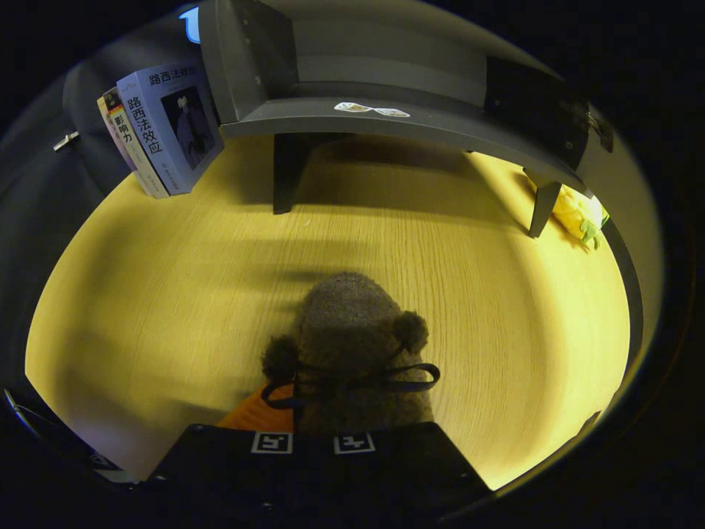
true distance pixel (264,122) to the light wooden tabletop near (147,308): 21.3 centimetres
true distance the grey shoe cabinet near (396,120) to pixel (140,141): 28.7 centimetres
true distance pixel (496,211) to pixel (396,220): 16.5 centimetres
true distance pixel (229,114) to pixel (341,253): 16.3 centimetres
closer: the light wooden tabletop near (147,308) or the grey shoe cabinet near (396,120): the grey shoe cabinet
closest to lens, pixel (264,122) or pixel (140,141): pixel (264,122)
